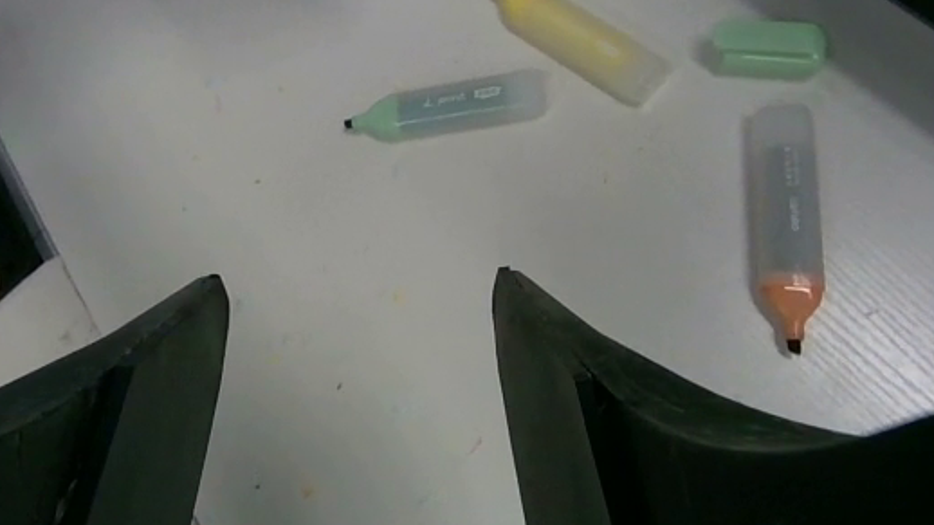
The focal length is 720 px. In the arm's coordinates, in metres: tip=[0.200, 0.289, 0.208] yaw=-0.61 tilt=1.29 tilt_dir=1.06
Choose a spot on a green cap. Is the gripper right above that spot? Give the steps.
Green cap: pixel (750, 47)
Where the gripper would land: (507, 395)
Error right in the image ≈ 0.120 m
Error up in the image ≈ 0.137 m
Image right, in the arm's axes = (cos(yaw), sin(yaw)) = (cos(-0.61), sin(-0.61)) = (0.820, -0.573)
Image up, in the arm's axes = (-sin(yaw), cos(yaw)) = (0.573, 0.820)
Move = error right × image right + error up × image up = 0.120 × (0.820, -0.573) + 0.137 × (0.573, 0.820) = (0.177, 0.044) m
Target = tip + move = (0.200, 0.289) + (0.177, 0.044) = (0.377, 0.333) m
Length of the move = √(0.177² + 0.044²) = 0.182 m
Lined up (within 0.02 m)? 0.182 ≥ 0.02, so no
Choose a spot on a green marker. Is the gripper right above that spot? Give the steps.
Green marker: pixel (502, 100)
Where the gripper would land: (507, 395)
Error right in the image ≈ 0.011 m
Error up in the image ≈ 0.133 m
Image right, in the arm's axes = (cos(yaw), sin(yaw)) = (cos(-0.61), sin(-0.61)) = (0.820, -0.573)
Image up, in the arm's axes = (-sin(yaw), cos(yaw)) = (0.573, 0.820)
Move = error right × image right + error up × image up = 0.011 × (0.820, -0.573) + 0.133 × (0.573, 0.820) = (0.085, 0.103) m
Target = tip + move = (0.200, 0.289) + (0.085, 0.103) = (0.285, 0.392) m
Length of the move = √(0.085² + 0.103²) = 0.134 m
Lined up (within 0.02 m)? 0.134 ≥ 0.02, so no
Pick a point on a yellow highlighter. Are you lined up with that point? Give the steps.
Yellow highlighter: pixel (538, 15)
Where the gripper would land: (507, 395)
Error right in the image ≈ 0.032 m
Error up in the image ≈ 0.176 m
Image right, in the arm's axes = (cos(yaw), sin(yaw)) = (cos(-0.61), sin(-0.61)) = (0.820, -0.573)
Image up, in the arm's axes = (-sin(yaw), cos(yaw)) = (0.573, 0.820)
Move = error right × image right + error up × image up = 0.032 × (0.820, -0.573) + 0.176 × (0.573, 0.820) = (0.127, 0.126) m
Target = tip + move = (0.200, 0.289) + (0.127, 0.126) = (0.327, 0.415) m
Length of the move = √(0.127² + 0.126²) = 0.179 m
Lined up (within 0.02 m)? 0.179 ≥ 0.02, so no
